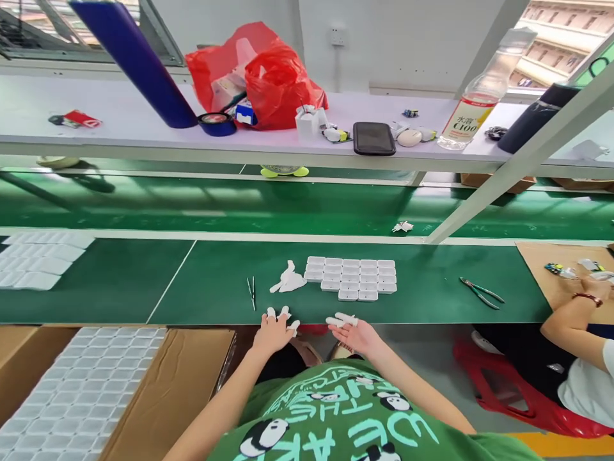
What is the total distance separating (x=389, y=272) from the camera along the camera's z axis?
59.2cm

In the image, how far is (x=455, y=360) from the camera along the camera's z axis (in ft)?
3.247

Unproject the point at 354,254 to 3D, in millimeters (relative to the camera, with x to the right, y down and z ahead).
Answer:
(177, 117, 716)

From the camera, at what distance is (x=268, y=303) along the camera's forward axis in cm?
64.8

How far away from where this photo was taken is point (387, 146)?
14.79 inches

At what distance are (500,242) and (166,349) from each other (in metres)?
1.241

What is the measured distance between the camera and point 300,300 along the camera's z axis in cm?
64.2

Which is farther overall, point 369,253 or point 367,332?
point 369,253

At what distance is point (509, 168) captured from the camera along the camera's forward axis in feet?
1.126

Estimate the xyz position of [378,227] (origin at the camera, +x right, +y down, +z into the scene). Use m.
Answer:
(0.298, -0.017, 0.788)

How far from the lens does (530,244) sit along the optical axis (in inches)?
25.24

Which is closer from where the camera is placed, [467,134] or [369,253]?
[467,134]

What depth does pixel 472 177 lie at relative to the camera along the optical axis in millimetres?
871

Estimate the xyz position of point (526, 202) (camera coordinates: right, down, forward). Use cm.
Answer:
(116.7, -20.5, 85.4)

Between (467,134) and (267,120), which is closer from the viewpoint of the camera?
(467,134)

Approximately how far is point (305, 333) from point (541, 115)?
54.20 inches

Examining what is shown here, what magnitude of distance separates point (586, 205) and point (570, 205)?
8.8cm

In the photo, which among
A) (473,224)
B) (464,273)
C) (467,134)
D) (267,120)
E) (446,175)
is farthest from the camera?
(446,175)

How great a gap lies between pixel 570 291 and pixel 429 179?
33.90 inches

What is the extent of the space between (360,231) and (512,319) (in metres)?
0.630

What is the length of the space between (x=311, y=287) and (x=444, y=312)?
17.38 inches

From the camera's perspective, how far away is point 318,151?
416 millimetres

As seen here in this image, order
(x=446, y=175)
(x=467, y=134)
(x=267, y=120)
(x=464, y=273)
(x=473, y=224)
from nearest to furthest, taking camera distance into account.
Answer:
(x=467, y=134) < (x=267, y=120) < (x=464, y=273) < (x=473, y=224) < (x=446, y=175)
